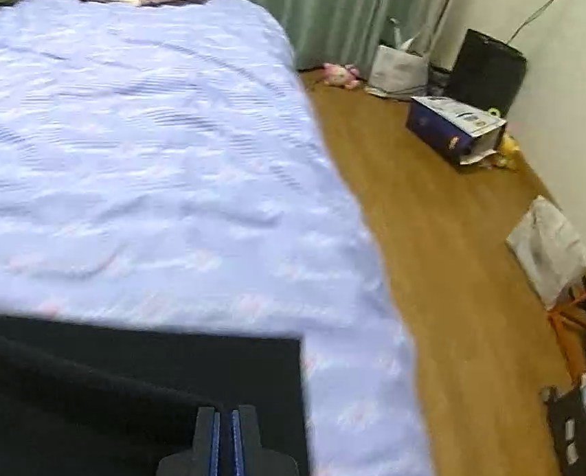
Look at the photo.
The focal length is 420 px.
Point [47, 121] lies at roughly 0.487 metres from the camera.
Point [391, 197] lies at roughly 1.500 metres from the camera.
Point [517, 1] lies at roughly 1.730 metres from the camera.
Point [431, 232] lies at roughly 1.417 metres from the camera.
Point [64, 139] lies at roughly 0.469 metres from the camera.
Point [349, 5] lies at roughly 1.912 metres from the camera.
